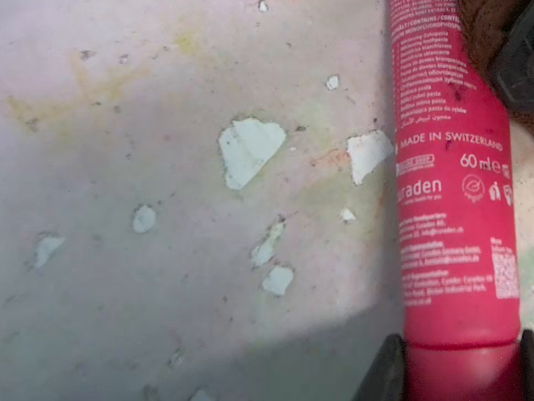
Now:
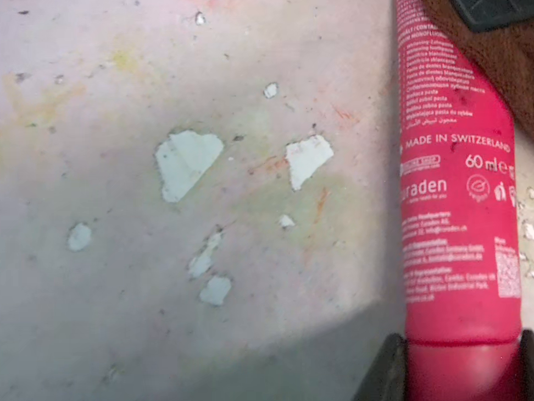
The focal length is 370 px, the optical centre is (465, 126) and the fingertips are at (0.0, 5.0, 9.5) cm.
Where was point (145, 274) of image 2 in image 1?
[209, 260]
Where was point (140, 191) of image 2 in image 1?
[204, 177]
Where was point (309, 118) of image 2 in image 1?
[370, 113]
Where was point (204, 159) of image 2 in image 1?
[267, 148]
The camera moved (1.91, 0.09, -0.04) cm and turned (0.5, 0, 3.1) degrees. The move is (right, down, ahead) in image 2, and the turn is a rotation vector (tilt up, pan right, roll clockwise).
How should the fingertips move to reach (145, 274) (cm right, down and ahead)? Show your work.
Match in image 1: (209, 260)
Lens distortion: small
With the camera's turn undone = (209, 260) rotated by (-0.5, 0, -3.1) degrees = (216, 277)
Shift in x = 216 - 145 = 71 px
Pixels from centre = 216 - 465 = -249 px
Depth = (focal length * move right - pixels from centre * move ahead) / shift = (370 * 1.91 - (-249) * (-0.04)) / 71 = (706.7 - 9.96) / 71 = 696.74 / 71 = 9.8 cm
Right of the camera: about -8.5 cm
Down from the camera: about 3.6 cm
Offset = (right, down, depth) - fingertips = (-8.5, 3.6, 9.8) - (0.0, 5.0, 9.5) = (-8.5, -1.4, 0.3) cm
If I closed now, would that point be between the fingertips? no
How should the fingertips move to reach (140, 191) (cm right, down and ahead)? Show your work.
Match in image 1: (204, 177)
Lens distortion: small
With the camera's turn undone = (204, 177) rotated by (-0.5, 0, -3.1) degrees = (207, 194)
Shift in x = 207 - 140 = 67 px
Pixels from centre = 207 - 465 = -258 px
Depth = (focal length * move right - pixels from centre * move ahead) / shift = (370 * 1.91 - (-258) * (-0.04)) / 67 = (706.7 - 10.32) / 67 = 696.38 / 67 = 10.4 cm
Right of the camera = (x - centre x) * depth / focal length = (140 - 465) * 10.4 / 370 = -9.1 cm
Down from the camera = (y - centre y) * depth / focal length = (191 - 126) * 10.4 / 370 = 1.8 cm
Offset = (right, down, depth) - fingertips = (-9.1, 1.8, 10.4) - (0.0, 5.0, 9.5) = (-9.1, -3.2, 0.9) cm
If I closed now, would that point be between the fingertips? no
